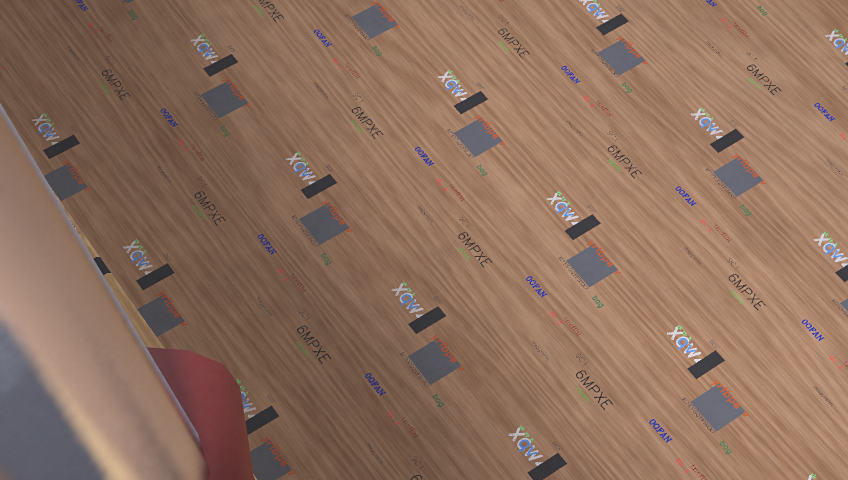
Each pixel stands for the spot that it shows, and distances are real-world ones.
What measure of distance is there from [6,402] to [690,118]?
4.299ft

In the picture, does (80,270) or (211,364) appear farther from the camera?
(211,364)

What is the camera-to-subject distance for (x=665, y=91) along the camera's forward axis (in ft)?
5.873

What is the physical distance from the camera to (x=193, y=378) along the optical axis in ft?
2.333

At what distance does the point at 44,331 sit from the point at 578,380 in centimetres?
110.5

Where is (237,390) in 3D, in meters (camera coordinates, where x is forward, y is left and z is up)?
(0.745, 0.083, -0.067)

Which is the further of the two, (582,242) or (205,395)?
(582,242)

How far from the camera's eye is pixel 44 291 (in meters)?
0.520

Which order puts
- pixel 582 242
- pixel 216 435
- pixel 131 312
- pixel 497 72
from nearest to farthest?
pixel 216 435 → pixel 131 312 → pixel 582 242 → pixel 497 72

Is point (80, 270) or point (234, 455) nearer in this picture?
point (80, 270)

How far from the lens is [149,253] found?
5.466ft

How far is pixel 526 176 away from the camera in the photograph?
5.663ft

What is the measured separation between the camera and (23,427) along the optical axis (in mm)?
557

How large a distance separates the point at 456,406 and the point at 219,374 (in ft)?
2.840

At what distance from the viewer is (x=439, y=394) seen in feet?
5.204

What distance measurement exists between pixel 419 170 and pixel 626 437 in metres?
0.359

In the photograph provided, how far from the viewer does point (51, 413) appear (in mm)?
559

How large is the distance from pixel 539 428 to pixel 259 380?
0.877 feet

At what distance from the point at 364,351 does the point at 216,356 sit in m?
0.141

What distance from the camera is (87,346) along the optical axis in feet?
1.819

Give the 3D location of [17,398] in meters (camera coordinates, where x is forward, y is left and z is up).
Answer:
(0.543, 0.131, -0.051)

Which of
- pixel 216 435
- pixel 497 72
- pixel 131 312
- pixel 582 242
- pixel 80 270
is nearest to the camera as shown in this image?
pixel 80 270

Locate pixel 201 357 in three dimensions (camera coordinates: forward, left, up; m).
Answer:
(0.723, 0.096, -0.050)
